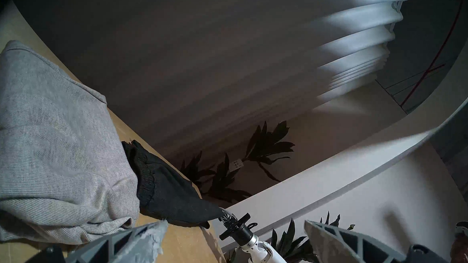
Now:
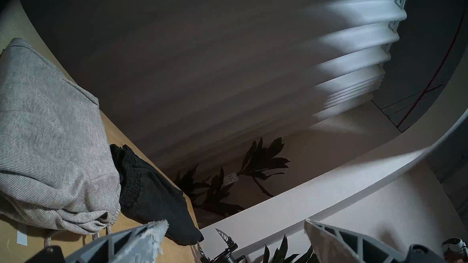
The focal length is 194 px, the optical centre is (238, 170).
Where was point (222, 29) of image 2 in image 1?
[223, 12]
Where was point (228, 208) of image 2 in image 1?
[235, 195]
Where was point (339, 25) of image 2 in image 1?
[342, 5]
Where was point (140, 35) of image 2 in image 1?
[138, 23]
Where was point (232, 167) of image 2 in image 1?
[236, 152]
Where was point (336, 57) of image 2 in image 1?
[339, 37]
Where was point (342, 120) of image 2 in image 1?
[346, 101]
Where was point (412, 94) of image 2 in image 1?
[415, 73]
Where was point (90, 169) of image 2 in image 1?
[107, 174]
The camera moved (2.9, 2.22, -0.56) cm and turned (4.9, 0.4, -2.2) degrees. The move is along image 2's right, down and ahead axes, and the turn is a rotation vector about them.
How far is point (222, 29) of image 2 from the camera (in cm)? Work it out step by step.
Match in image 1: (223, 12)
Lens distortion: too large to triangulate
Depth ~ 89.2 cm
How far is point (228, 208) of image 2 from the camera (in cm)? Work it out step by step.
Match in image 1: (235, 195)
Lens distortion: small
Without the rotation = (235, 195) rotated by (-4.9, -0.4, 2.2) degrees = (232, 212)
Parallax in x = 232 - 228 = 4 px, too small to triangulate
Depth ~ 158.1 cm
